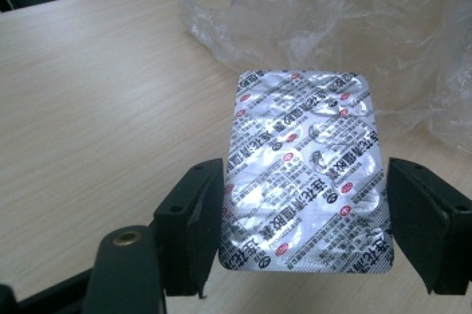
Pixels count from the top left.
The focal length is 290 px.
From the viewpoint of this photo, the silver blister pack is four inches away.
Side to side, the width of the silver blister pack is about two inches.
